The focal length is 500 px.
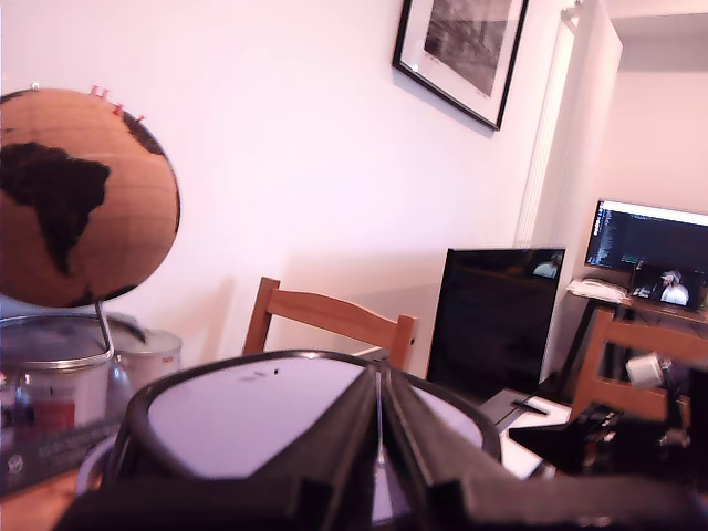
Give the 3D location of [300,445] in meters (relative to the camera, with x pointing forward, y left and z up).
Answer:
(0.090, 0.010, -0.033)

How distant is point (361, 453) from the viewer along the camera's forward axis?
0.096 metres

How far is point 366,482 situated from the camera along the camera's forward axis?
0.103 meters

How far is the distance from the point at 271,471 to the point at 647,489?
5.3 centimetres

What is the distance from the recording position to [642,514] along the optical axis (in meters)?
0.051

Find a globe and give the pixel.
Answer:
(83, 199)

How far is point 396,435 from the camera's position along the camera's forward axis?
0.318 ft

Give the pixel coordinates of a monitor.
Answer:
[492,322]

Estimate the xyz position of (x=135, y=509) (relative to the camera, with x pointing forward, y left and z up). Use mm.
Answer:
(55, 24, -27)

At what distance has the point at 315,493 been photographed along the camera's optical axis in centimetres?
6.4

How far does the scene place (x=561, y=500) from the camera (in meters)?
0.053

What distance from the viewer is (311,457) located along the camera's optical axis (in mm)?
86

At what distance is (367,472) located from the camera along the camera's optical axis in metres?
0.105

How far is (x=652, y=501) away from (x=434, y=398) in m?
0.360
